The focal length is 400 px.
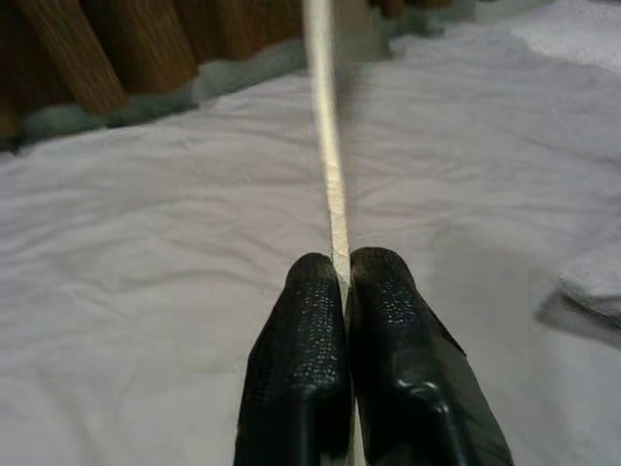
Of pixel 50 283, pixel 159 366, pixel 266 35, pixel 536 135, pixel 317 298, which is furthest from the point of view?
pixel 266 35

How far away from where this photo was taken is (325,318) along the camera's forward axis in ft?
0.22

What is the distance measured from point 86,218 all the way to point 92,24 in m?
0.33

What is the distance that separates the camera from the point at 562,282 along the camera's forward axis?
0.32 meters

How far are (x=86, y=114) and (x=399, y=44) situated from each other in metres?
0.65

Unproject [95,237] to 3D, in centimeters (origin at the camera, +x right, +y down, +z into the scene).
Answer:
(-28.4, 0.6, 49.8)

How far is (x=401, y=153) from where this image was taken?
0.57 meters

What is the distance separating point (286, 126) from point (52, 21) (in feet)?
1.22

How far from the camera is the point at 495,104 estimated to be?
0.63 meters

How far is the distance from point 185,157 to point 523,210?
0.49 m

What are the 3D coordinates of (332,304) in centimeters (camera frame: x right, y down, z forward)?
(0.3, 1.3, 7.2)

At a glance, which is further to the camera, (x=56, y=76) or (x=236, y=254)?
(x=56, y=76)

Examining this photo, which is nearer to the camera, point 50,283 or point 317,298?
point 317,298

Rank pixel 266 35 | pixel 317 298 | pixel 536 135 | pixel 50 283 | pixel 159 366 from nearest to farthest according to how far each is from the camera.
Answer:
pixel 317 298 → pixel 159 366 → pixel 50 283 → pixel 536 135 → pixel 266 35

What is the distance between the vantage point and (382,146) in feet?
1.93

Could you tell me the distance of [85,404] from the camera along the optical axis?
32.8 centimetres

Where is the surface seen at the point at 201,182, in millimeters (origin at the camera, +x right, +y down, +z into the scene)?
(-168, -74, 567)

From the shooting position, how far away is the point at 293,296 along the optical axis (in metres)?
0.07

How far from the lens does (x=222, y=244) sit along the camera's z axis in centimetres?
46.4

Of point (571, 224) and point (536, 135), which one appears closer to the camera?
point (571, 224)

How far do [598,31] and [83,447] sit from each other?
3.721ft

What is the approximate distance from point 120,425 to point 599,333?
397 millimetres

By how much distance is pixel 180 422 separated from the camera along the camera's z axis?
0.31 metres
